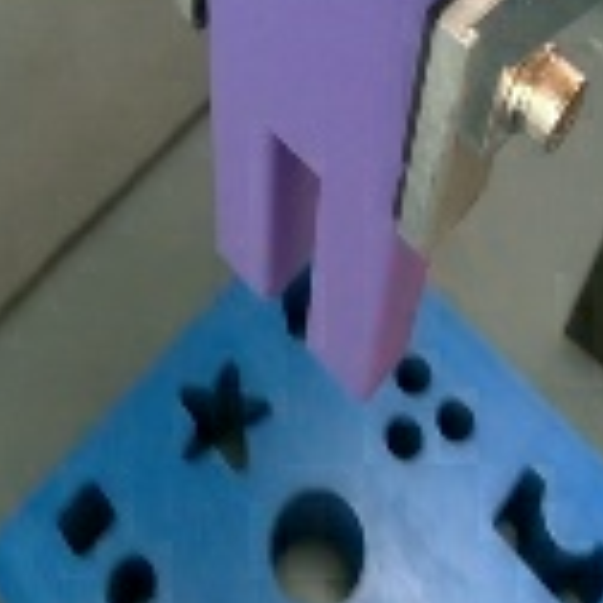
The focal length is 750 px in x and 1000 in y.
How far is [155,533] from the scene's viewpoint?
340 millimetres

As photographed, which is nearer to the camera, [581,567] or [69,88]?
[581,567]

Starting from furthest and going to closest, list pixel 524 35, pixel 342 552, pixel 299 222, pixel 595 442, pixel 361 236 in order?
pixel 595 442 → pixel 342 552 → pixel 299 222 → pixel 361 236 → pixel 524 35

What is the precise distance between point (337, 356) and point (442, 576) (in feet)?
0.574

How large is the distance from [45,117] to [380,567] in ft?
0.907

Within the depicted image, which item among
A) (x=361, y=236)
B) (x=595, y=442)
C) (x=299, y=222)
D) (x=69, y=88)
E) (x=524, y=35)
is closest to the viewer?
(x=524, y=35)

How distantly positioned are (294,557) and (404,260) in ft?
0.806

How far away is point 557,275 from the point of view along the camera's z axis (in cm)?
46.6

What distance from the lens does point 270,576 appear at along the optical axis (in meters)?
0.334

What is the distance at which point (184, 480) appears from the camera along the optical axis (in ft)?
1.150

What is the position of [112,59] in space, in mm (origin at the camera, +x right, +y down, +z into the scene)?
(-120, -115, 465)

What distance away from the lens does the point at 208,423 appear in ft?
1.260

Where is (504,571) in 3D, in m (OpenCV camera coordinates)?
(0.089, 0.089, 0.338)

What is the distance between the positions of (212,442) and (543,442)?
16.3cm

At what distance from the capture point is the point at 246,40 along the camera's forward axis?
0.512 ft

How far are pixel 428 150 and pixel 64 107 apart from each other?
14.48 inches

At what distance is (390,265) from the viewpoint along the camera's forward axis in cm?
16.1

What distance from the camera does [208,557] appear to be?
1.104 ft

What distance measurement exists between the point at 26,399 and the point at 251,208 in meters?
0.279

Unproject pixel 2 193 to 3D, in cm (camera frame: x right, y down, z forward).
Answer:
(-17.6, -4.8, 43.2)

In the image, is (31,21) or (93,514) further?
(31,21)

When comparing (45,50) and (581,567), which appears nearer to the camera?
(581,567)

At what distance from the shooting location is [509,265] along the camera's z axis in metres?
0.468
